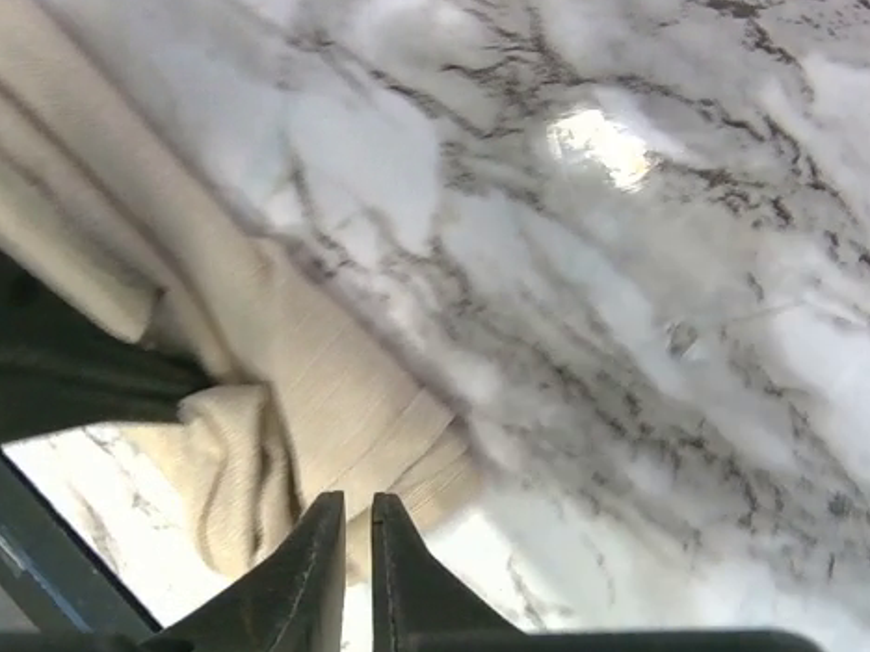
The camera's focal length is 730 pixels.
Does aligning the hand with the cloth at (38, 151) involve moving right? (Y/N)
N
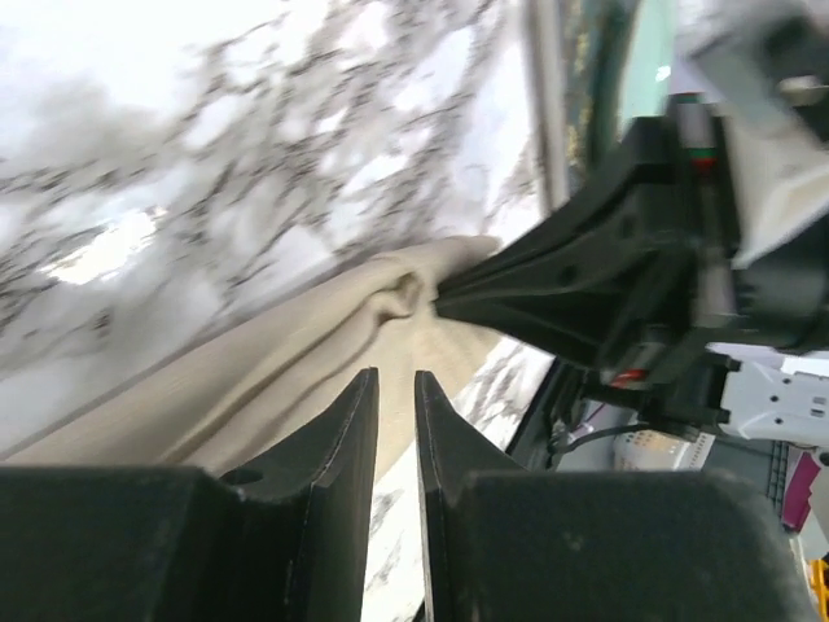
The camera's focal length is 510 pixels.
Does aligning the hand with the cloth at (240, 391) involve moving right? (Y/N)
N
